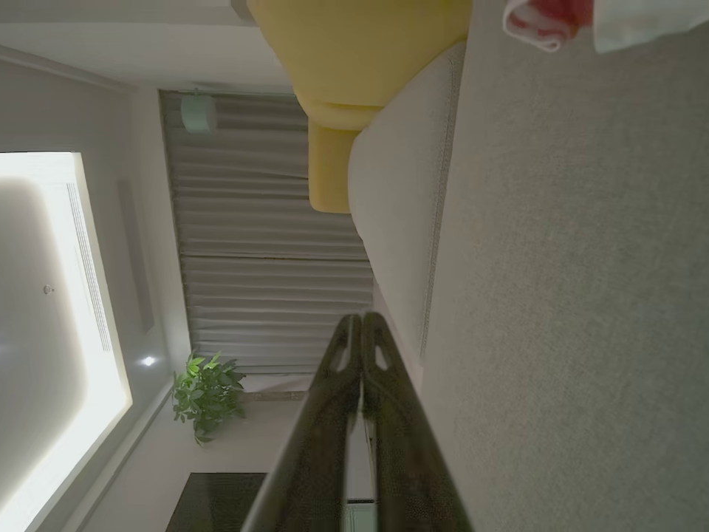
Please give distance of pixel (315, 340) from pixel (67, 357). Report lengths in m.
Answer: The distance of pixel (315, 340) from pixel (67, 357) is about 2.26 metres.
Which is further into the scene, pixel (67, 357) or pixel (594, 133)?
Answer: Depth comparison of pixel (67, 357) and pixel (594, 133): the farther is pixel (67, 357).
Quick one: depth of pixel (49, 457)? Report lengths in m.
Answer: The camera sees pixel (49, 457) at a depth of 2.58 metres.
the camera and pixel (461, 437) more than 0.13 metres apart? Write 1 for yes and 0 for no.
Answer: 1
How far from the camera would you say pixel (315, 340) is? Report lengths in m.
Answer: Pixel (315, 340) sits 4.13 metres from the camera.
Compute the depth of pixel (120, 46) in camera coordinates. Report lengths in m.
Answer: Pixel (120, 46) sits 1.98 metres from the camera.
